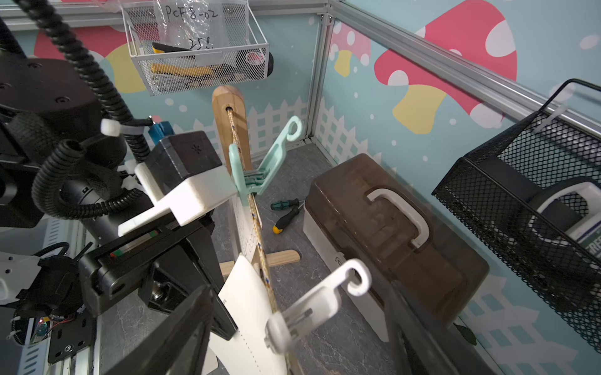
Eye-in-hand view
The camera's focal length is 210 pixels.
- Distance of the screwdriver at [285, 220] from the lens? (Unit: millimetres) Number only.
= 605
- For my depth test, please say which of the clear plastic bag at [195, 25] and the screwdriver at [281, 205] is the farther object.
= screwdriver
